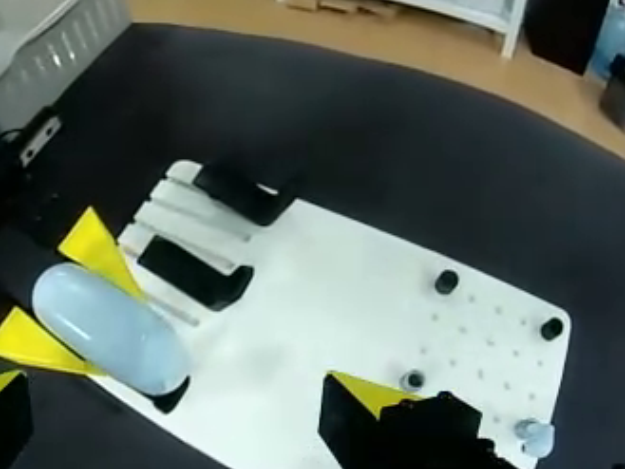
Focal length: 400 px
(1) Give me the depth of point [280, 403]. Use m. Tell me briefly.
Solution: The range from the camera to point [280, 403] is 0.196 m.
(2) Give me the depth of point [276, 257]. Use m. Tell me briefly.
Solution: The range from the camera to point [276, 257] is 0.238 m.
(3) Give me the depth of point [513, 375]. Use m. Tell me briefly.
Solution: The range from the camera to point [513, 375] is 0.207 m.
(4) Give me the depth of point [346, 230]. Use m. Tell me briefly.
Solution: The range from the camera to point [346, 230] is 0.249 m.
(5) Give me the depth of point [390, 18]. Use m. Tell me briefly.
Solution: The range from the camera to point [390, 18] is 1.723 m.
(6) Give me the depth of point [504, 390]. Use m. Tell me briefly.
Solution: The range from the camera to point [504, 390] is 0.202 m.
